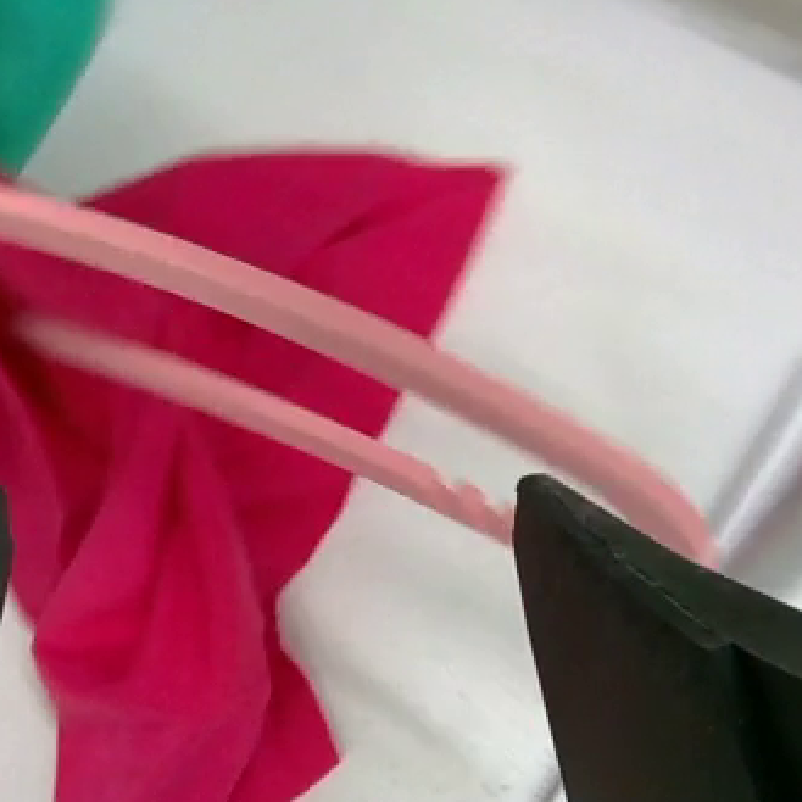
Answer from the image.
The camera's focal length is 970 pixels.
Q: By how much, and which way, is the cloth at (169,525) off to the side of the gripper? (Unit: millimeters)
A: 50 to the left
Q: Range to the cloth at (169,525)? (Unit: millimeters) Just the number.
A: 430
